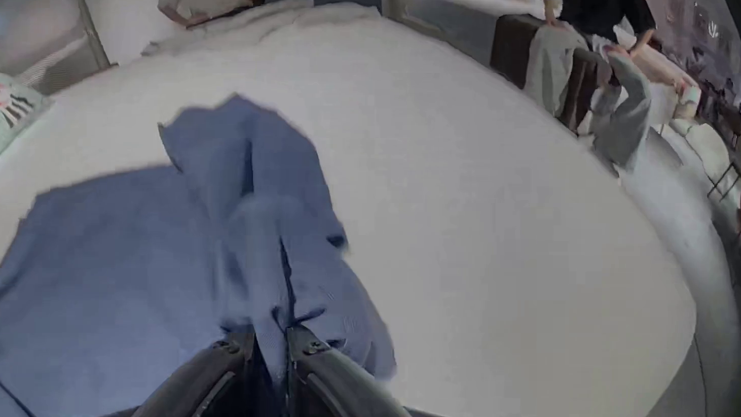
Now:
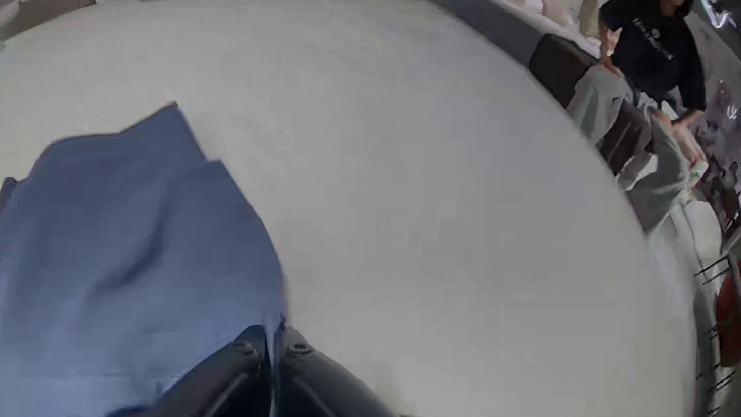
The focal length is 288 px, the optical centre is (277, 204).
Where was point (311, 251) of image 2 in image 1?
[312, 133]
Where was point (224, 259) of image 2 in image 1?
[278, 135]
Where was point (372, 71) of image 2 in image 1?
[336, 71]
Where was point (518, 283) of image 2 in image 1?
[415, 131]
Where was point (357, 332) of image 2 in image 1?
[335, 150]
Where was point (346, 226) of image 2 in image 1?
[326, 124]
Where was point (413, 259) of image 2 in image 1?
[357, 129]
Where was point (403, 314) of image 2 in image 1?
[354, 143]
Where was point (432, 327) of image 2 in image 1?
[368, 145]
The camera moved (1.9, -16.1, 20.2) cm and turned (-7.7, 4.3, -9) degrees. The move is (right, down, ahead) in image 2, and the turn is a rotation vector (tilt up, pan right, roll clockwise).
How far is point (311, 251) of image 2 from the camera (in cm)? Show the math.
In image 1: (312, 133)
Lens distortion: small
With the camera's turn undone = (312, 133) rotated by (7.7, -4.3, 9) degrees = (305, 96)
Disparity in y = 96 - 251 = -155 px
Pixels from centre = 96 - 204 = -108 px
Depth = (focal length * move down - pixels from centre * move ahead) / disparity = (288 * (-16.1) - (-108) * 20.2) / (-155) = (-4636.8 - (-2181.6)) / (-155) = -2455.2 / (-155) = 15.8 cm
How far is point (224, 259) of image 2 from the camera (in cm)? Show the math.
In image 1: (278, 135)
Lens distortion: small
With the camera's turn undone = (278, 135) rotated by (7.7, -4.3, 9) degrees = (270, 92)
Disparity in y = 92 - 259 = -167 px
Pixels from centre = 92 - 204 = -112 px
Depth = (focal length * move down - pixels from centre * move ahead) / disparity = (288 * (-16.1) - (-112) * 20.2) / (-167) = (-4636.8 - (-2262.4)) / (-167) = -2374.4 / (-167) = 14.2 cm
